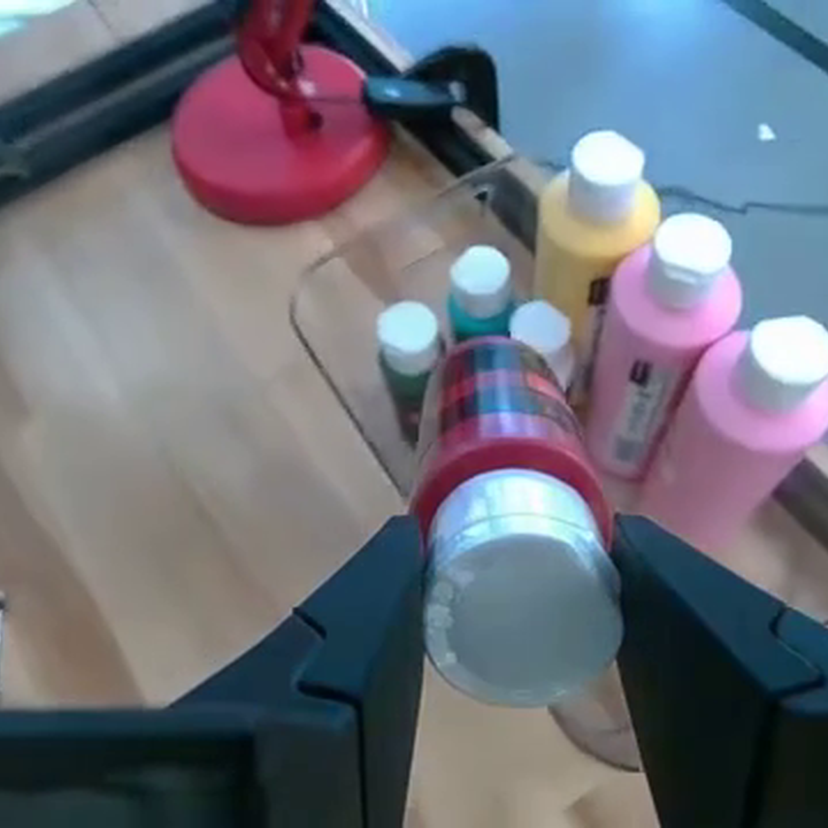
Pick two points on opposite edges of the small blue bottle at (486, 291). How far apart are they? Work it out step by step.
True span ~ 3.0 cm
Edge pixels: (448, 296), (510, 288)
Apparent span = sqrt((510 - 448)**2 + (296 - 288)**2) = 63 px
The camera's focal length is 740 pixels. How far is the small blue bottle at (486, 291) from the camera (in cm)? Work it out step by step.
Depth = focal length * true span / apparent span = 740 * 3.0 / 63 = 35.2 cm
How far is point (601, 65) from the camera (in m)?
1.769
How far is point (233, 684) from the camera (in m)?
0.059
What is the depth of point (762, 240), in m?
1.521
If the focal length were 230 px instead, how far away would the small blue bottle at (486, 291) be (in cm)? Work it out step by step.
Depth = focal length * true span / apparent span = 230 * 3.0 / 63 = 11.0 cm
